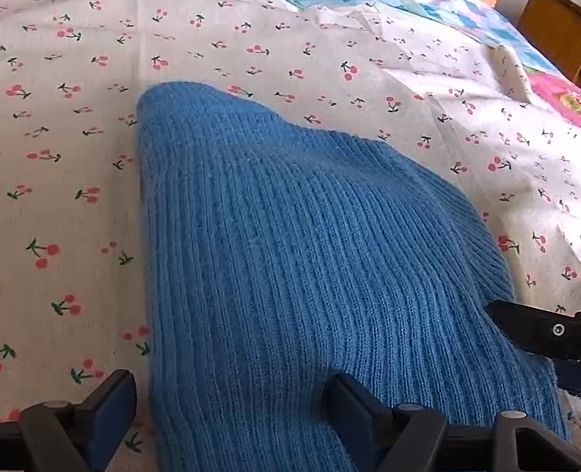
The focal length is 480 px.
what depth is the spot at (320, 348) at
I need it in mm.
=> approx. 154 mm
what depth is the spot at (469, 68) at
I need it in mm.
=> approx. 578 mm
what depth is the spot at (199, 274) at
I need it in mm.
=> approx. 165 mm
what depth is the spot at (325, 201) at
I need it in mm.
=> approx. 197 mm
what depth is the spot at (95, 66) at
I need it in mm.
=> approx. 312 mm
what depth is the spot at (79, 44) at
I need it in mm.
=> approx. 318 mm
